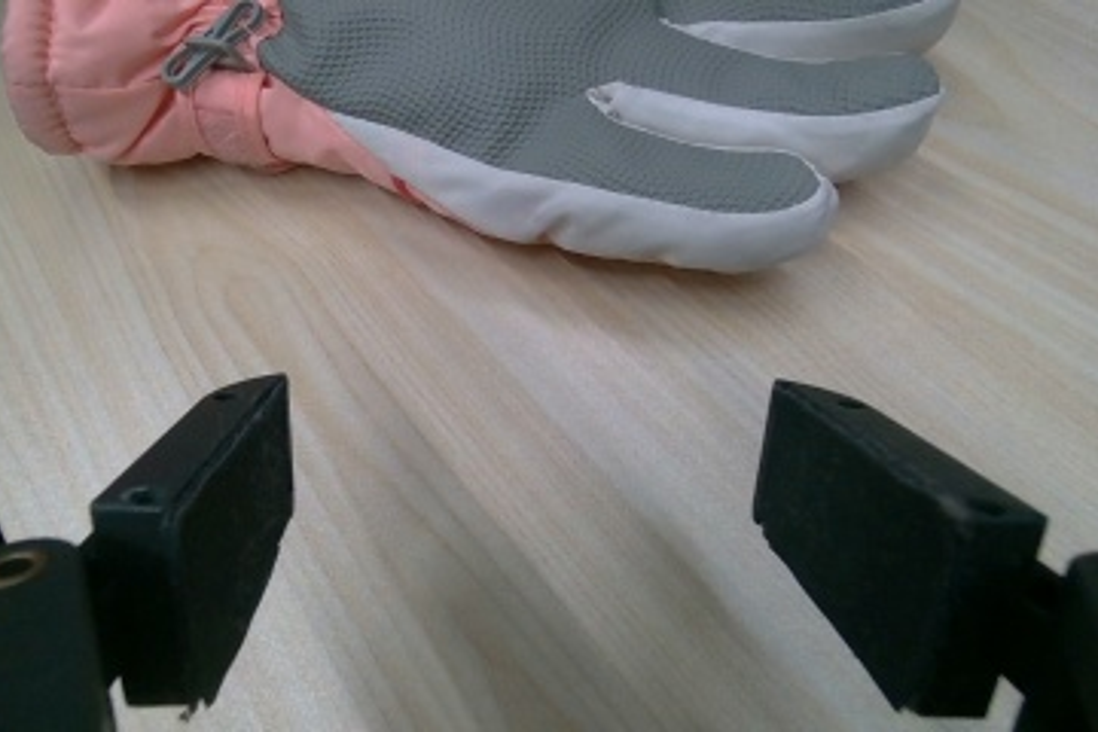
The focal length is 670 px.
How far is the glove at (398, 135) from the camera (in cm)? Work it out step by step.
Physical size ≈ 19.9 cm
Opposite edges: (28, 135), (922, 135)
Apparent size = 922 - 28 = 894 px
Distance from the camera = focal length · physical size / apparent size = 670 · 19.9 / 894 = 14.9 cm
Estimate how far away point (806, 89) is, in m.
0.139
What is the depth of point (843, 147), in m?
0.136
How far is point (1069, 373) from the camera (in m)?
0.129
